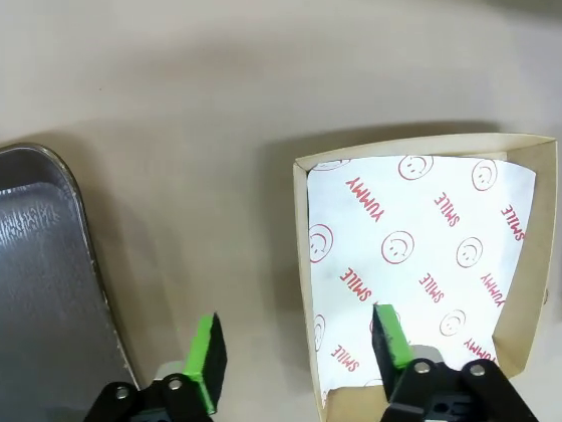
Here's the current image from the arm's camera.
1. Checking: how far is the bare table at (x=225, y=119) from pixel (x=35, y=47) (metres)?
about 0.110 m
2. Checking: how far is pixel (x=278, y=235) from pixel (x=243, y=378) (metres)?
about 0.086 m
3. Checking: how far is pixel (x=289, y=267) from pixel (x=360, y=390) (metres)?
about 0.087 m
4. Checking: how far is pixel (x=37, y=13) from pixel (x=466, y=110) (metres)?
about 0.228 m
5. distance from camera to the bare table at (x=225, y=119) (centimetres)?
about 15.8 cm
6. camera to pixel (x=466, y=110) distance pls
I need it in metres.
about 0.164 m
